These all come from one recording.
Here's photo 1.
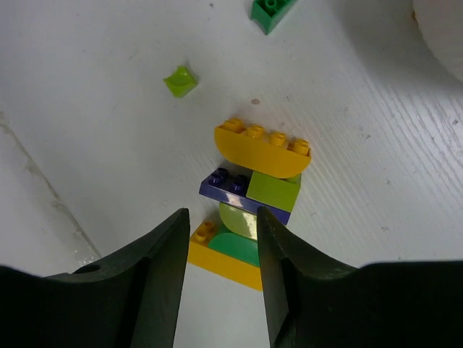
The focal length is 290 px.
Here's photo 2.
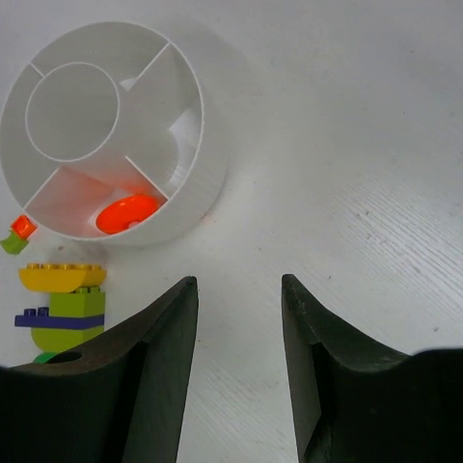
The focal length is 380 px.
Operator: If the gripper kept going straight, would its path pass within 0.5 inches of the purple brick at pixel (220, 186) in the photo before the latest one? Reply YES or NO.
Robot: NO
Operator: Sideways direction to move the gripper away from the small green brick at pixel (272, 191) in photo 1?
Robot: left
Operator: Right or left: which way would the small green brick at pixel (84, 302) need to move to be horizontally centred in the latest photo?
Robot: right
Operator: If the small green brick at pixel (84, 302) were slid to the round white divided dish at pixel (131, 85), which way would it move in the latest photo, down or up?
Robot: up
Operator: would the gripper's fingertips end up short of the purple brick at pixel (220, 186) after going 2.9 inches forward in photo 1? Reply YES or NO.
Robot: NO
